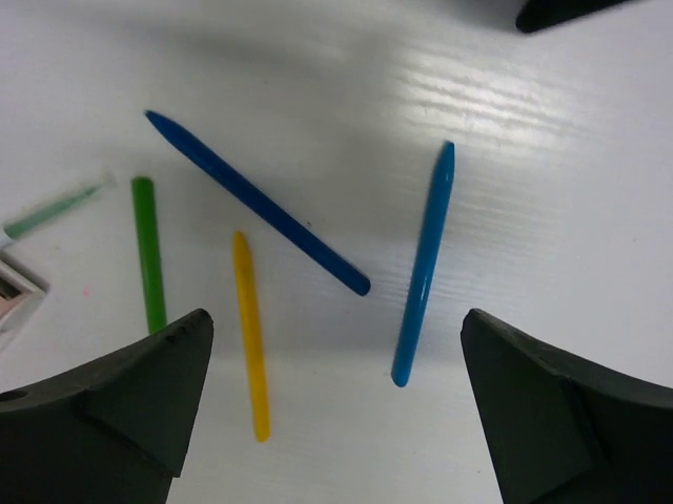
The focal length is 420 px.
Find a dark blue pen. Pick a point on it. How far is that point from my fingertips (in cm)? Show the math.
Where the fingertips would meet: pixel (336, 319), depth ≈ 14.9 cm
Dark blue pen: pixel (179, 137), depth ≈ 16.6 cm
Forward = object depth − fingertip depth = 16.6 − 14.9 = 1.7 cm
Right of the fingertips ≈ -6.4 cm
Down from the fingertips ≈ -7.1 cm
Distance = √(forward² + right² + down²) = √(1.7² + (-6.4)² + (-7.1)²) = 9.7 cm
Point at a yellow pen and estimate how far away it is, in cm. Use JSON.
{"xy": [244, 267], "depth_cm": 18.7}
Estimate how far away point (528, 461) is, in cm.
9.6
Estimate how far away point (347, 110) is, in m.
0.16
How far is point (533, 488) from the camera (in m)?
0.09
